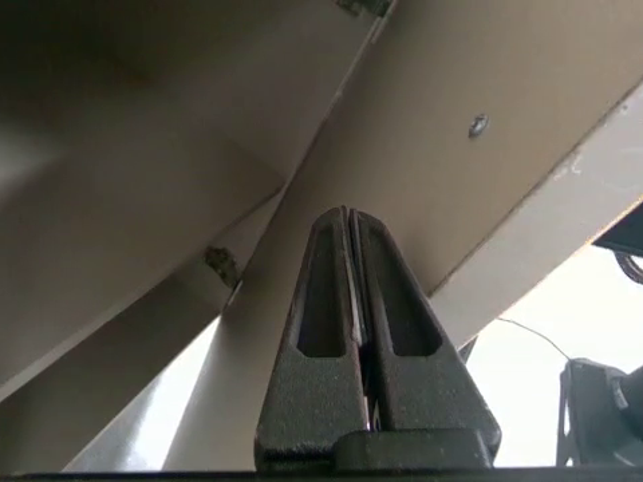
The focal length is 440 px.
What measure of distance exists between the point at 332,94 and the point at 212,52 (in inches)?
5.62

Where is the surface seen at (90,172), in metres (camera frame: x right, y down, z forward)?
(-0.194, -0.058, 0.364)

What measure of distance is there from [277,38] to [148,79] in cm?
17.2

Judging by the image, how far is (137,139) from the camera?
1.392 feet

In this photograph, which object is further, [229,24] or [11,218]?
[229,24]

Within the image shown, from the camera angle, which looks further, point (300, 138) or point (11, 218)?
point (300, 138)

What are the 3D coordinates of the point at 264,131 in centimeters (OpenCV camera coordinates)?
(-6.4, -12.4, 49.4)

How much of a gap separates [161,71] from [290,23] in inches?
6.57

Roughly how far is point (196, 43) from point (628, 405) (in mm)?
568

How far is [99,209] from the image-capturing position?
0.339m

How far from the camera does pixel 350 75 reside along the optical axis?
43.6 cm

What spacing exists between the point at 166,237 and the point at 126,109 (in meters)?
0.189

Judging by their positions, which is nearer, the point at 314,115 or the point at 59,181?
the point at 59,181

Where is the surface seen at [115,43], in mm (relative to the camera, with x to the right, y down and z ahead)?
(-238, -229, 501)

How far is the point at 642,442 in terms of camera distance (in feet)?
1.288

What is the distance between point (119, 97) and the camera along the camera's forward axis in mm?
464

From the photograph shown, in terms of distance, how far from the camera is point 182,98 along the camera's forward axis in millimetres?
506

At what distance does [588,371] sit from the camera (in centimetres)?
45.1

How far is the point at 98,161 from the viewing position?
37.8 centimetres

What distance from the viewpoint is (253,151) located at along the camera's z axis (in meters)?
0.506

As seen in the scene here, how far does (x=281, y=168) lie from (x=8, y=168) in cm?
26.5
